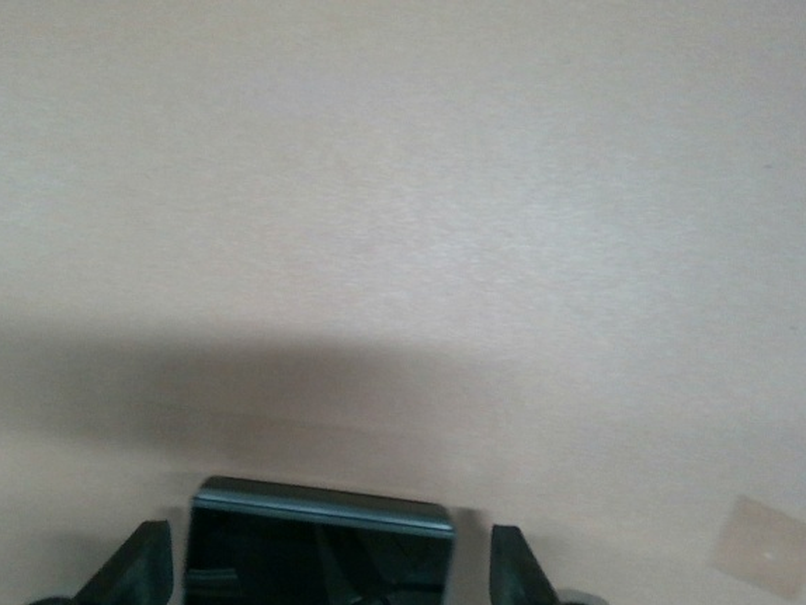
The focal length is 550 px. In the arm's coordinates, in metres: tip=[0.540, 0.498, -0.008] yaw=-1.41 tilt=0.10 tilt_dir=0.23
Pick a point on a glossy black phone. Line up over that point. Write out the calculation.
Glossy black phone: at (318, 584)
Spot straight below the gripper: (335, 536)
Offset right in the picture ≈ -0.004 m
Offset up in the picture ≈ -0.007 m
Picture right, in the arm's axes = (cos(yaw), sin(yaw)) = (cos(-1.41), sin(-1.41)) = (0.160, -0.987)
Picture up, in the arm's axes = (-sin(yaw), cos(yaw)) = (0.987, 0.160)
Move = offset right × picture right + offset up × picture up = -0.004 × (0.160, -0.987) + (-0.007) × (0.987, 0.160) = (-0.008, 0.003) m
Target = tip + move = (0.540, 0.498) + (-0.008, 0.003) = (0.532, 0.501) m
Length of the move = √((-0.008)² + 0.003²) = 0.009 m
Already lined up (within 0.02 m)? 0.009 < 0.02, so yes
